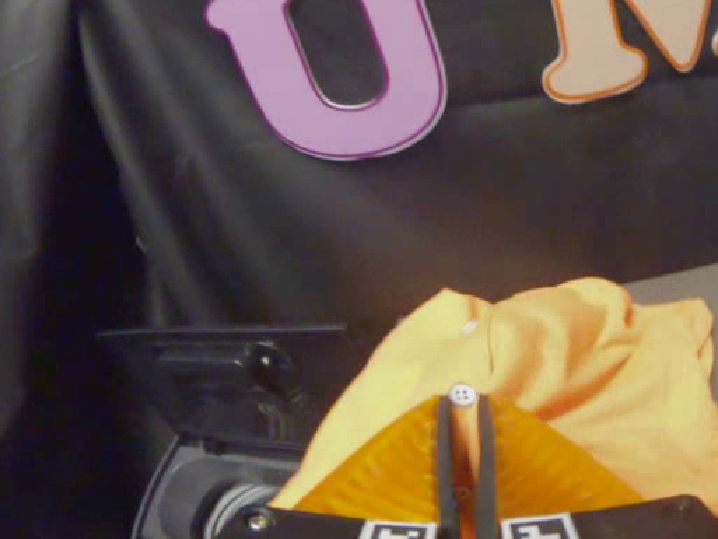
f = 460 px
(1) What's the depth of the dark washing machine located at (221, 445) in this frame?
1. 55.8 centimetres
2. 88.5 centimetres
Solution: 1
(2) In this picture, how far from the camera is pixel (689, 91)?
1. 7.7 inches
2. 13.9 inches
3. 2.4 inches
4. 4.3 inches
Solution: 2
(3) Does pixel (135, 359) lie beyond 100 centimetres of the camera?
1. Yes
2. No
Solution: 2
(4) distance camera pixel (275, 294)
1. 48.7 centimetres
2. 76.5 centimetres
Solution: 2
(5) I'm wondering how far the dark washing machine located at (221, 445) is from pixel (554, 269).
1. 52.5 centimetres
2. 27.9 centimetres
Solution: 1
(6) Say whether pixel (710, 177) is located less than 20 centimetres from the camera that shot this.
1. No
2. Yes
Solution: 1
